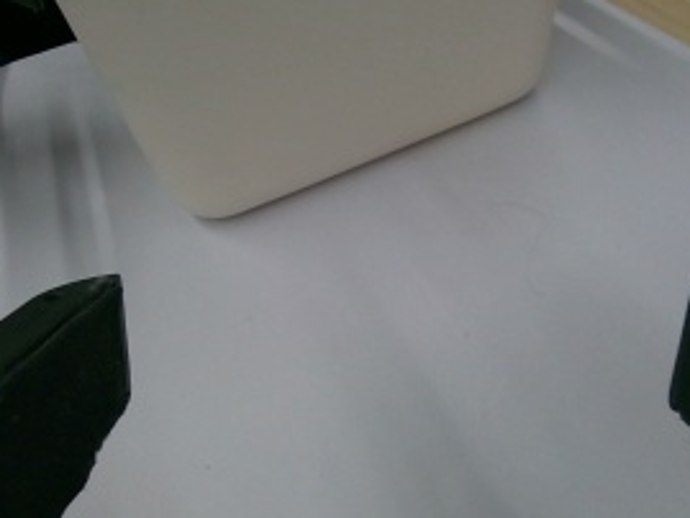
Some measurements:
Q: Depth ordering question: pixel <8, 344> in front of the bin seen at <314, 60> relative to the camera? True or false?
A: True.
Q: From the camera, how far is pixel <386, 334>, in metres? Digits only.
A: 0.264
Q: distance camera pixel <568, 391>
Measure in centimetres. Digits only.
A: 23.4
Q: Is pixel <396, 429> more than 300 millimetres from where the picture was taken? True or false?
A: False.
